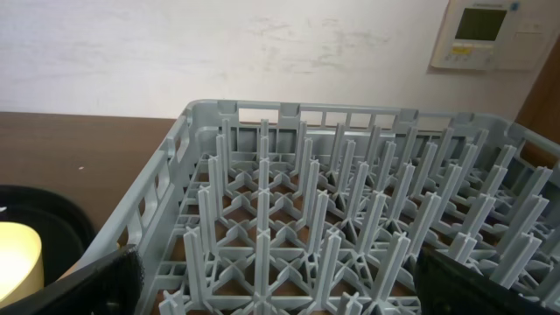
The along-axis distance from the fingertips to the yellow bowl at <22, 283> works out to 0.078 m.
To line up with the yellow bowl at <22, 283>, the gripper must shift left.
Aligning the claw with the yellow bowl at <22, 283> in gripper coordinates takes 0.190 m left and 0.102 m down.
